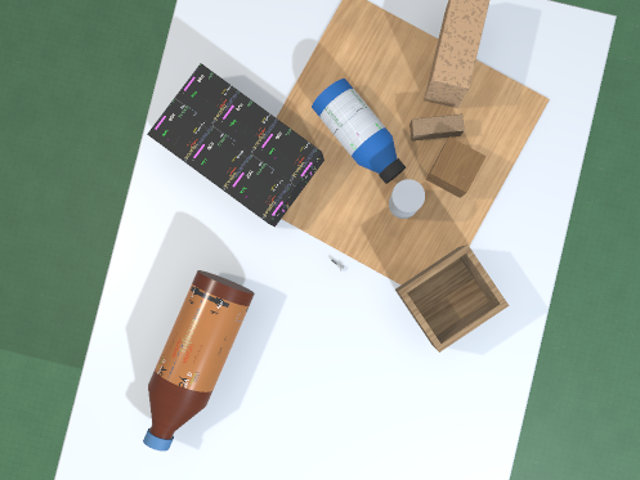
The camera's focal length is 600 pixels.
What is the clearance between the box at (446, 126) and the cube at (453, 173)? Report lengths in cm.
approximately 1 centimeter
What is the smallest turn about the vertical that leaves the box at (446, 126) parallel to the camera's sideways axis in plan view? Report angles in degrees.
approximately 5 deg
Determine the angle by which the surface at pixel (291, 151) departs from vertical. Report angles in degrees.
approximately 90 deg
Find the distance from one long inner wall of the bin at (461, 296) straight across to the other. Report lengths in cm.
approximately 7 centimeters
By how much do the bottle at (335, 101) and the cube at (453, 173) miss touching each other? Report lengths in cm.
approximately 3 centimeters
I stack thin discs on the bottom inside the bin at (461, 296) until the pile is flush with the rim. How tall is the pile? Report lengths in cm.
approximately 6 centimeters
